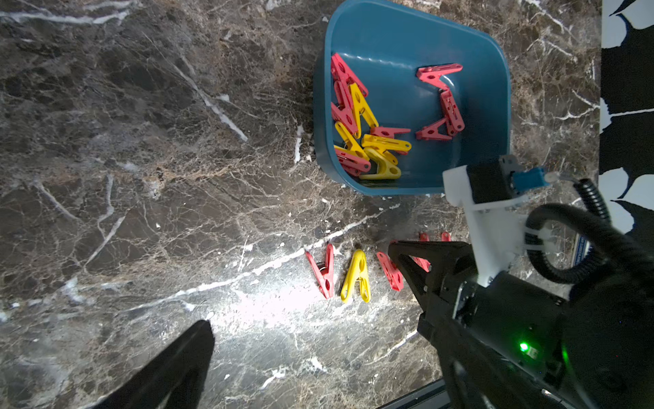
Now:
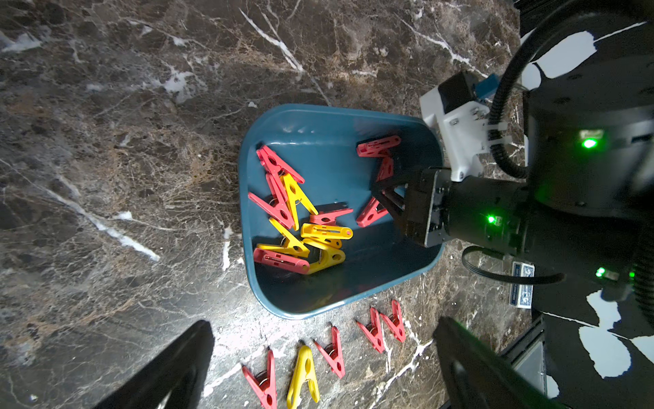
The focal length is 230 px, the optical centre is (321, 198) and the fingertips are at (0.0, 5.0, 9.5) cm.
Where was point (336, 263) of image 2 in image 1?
[392, 177]
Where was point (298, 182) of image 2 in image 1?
[362, 92]
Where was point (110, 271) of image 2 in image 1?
[212, 140]
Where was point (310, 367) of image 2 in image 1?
[364, 267]
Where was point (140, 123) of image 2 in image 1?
[239, 22]
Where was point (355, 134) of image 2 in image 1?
[416, 57]
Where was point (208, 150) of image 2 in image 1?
[288, 54]
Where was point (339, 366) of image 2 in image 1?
[391, 279]
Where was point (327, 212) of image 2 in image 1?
[387, 127]
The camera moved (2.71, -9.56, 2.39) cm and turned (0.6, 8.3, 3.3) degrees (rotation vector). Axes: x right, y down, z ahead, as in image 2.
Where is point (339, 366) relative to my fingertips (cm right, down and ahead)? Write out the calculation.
Match in image 1: (391, 279)
Lens distortion: small
Corrected for the turn = (391, 279) rotated by (-0.6, -8.3, -3.3) degrees = (361, 276)
Disparity in y = 276 - 366 = -90 px
Pixels from centre = 276 - 198 = 78 px
Depth = (focal length * move down - pixels from centre * move ahead) / disparity = (230 * (-9.56) - 78 * 2.39) / (-90) = (-2198.8 - 186.42) / (-90) = -2385.22 / (-90) = 26.5 cm
Right of the camera ~ 2.1 cm
Down from the camera ~ 18.2 cm
From the fingertips = (right, down, depth) - fingertips = (2.1, 18.2, 26.5) - (0.0, 5.0, 9.5) = (2.1, 13.2, 17.0) cm
Between the fingers? no
